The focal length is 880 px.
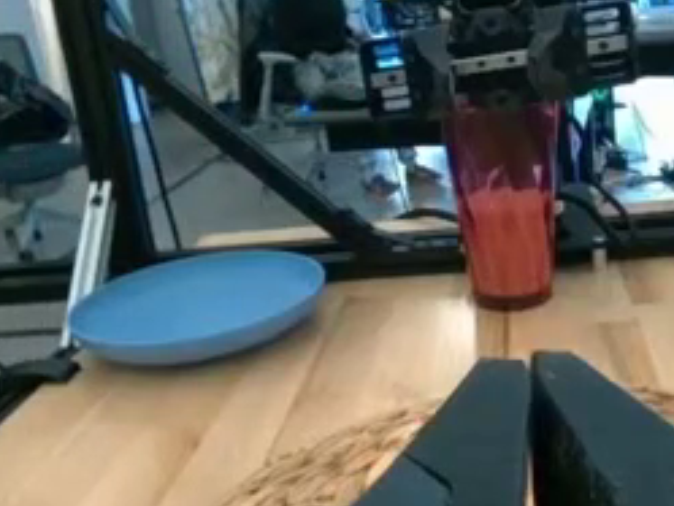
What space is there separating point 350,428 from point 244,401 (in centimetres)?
9.7

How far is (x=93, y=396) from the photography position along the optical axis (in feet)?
2.07

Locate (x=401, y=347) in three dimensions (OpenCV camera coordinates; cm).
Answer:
(4.7, 6.7, 62.8)

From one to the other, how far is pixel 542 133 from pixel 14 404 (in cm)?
41.4

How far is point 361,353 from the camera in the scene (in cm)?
63.4

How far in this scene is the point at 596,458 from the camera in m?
0.07

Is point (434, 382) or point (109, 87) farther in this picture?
point (109, 87)

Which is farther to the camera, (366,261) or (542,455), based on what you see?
(366,261)

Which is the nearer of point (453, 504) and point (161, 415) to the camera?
point (453, 504)

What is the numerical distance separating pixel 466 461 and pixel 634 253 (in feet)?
2.33

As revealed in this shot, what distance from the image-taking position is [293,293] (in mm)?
703

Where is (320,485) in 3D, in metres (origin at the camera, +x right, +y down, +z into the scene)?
(-0.007, 0.115, 0.445)

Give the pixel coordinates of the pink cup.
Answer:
(510, 207)

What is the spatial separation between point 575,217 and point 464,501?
0.72 metres

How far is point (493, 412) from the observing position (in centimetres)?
8.5

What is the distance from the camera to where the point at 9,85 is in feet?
2.75

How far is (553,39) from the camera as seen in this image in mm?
525

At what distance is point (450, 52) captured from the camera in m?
0.57
